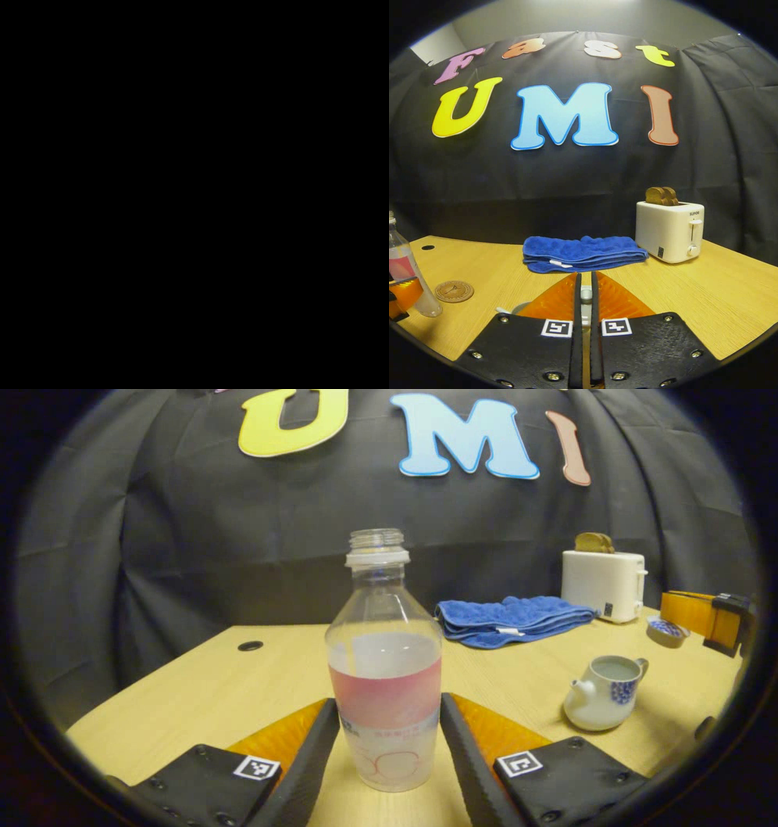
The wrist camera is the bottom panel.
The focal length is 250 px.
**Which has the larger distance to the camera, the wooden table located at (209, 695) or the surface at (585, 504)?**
the surface at (585, 504)

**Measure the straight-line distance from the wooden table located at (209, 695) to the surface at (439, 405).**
roughly 33.7 inches

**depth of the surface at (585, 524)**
roughly 20.4 inches

